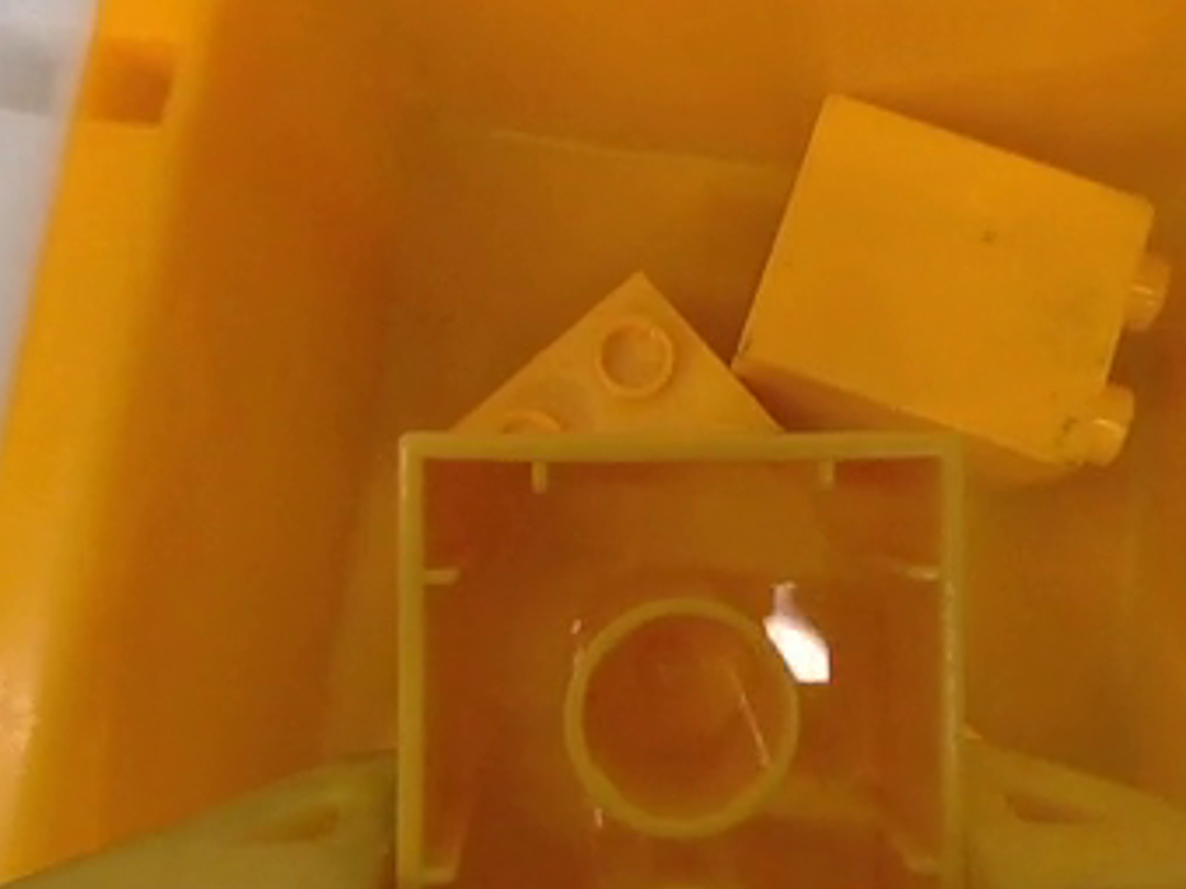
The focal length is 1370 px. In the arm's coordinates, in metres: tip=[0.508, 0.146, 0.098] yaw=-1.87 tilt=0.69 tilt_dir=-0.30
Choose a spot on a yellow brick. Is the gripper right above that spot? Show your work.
Yellow brick: pixel (680, 785)
Going straight down, the gripper lands at: (671, 813)
Error right in the picture ≈ 0.000 m
Error up in the picture ≈ 0.003 m
Picture right, in the arm's axes = (cos(yaw), sin(yaw)) = (cos(-1.87), sin(-1.87)) = (-0.295, -0.956)
Picture up, in the arm's axes = (-sin(yaw), cos(yaw)) = (0.956, -0.295)
Move = error right · picture right + error up · picture up = 0.000 · (-0.295, -0.956) + 0.003 · (0.956, -0.295) = (0.003, -0.001) m
Target = tip + move = (0.508, 0.146) + (0.003, -0.001) = (0.511, 0.145) m
Distance to move = √(0.003² + (-0.001)²) = 0.003 m
Lined up (within 0.02 m)? 0.003 < 0.02, so yes
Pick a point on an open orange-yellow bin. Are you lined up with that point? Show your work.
Open orange-yellow bin: pixel (225, 330)
Going straight down, the gripper lands at: (671, 813)
Error right in the picture ≈ -0.037 m
Error up in the picture ≈ 0.037 m
Picture right, in the arm's axes = (cos(yaw), sin(yaw)) = (cos(-1.87), sin(-1.87)) = (-0.295, -0.956)
Picture up, in the arm's axes = (-sin(yaw), cos(yaw)) = (0.956, -0.295)
Move = error right · picture right + error up · picture up = -0.037 · (-0.295, -0.956) + 0.037 · (0.956, -0.295) = (0.046, 0.024) m
Target = tip + move = (0.508, 0.146) + (0.046, 0.024) = (0.554, 0.170) m
Distance to move = √(0.046² + 0.024²) = 0.052 m
Lined up (within 0.02 m)? 0.052 ≥ 0.02, so no
